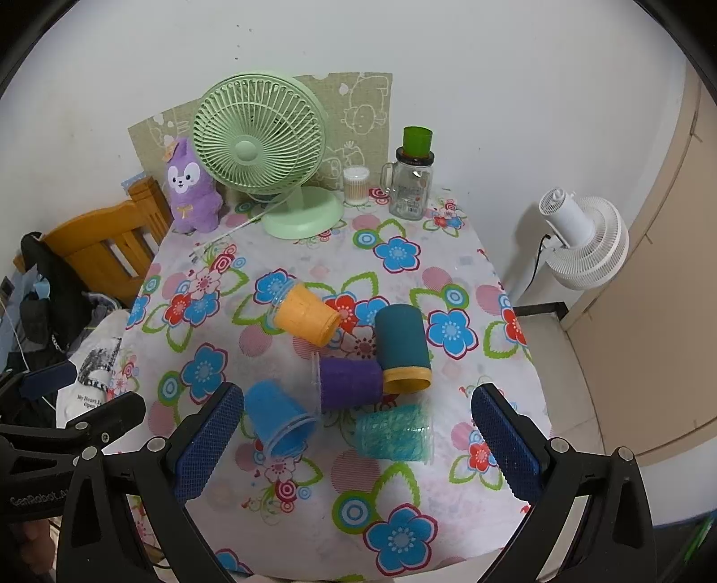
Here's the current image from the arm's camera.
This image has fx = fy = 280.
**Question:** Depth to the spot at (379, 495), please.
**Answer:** approx. 10.6 in

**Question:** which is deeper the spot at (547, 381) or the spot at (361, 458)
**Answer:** the spot at (547, 381)

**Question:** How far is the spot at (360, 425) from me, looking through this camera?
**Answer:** approx. 10.9 in

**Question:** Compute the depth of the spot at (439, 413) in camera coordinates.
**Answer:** approx. 12.8 in

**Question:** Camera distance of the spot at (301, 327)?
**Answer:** approx. 13.9 in

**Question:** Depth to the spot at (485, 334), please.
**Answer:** approx. 15.4 in

